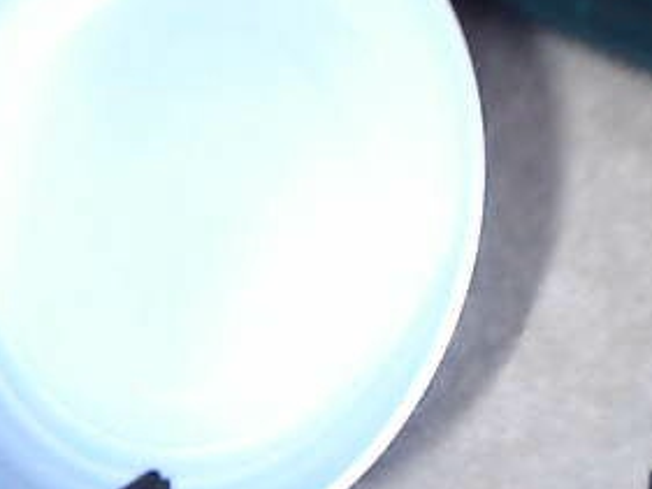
How far from the camera would you say point (372, 399) is?
[A] 45.7 centimetres
[B] 15.6 centimetres
[C] 26.7 centimetres
[D] 78.1 centimetres
C
How far away does the plate at (170, 193) sit from the point where this was shot?
[A] 30.9 centimetres
[B] 125.5 centimetres
[C] 62.3 centimetres
A
Please report the distance between the lens and point (595, 214).
[A] 16.5 centimetres
[B] 10.8 centimetres
[C] 7.1 centimetres
[D] 25.2 centimetres
D
What distance separates point (1, 376) from the camera?
[A] 223.5 centimetres
[B] 117.8 centimetres
[C] 62.1 centimetres
[D] 32.7 centimetres
D
how about point (421, 385), is it farther than 50 centimetres from the camera
[A] Yes
[B] No
B
How far away does point (597, 283) sit from the point where this was shot?
[A] 8.2 centimetres
[B] 4.7 centimetres
[C] 25.0 centimetres
[D] 14.3 centimetres
C
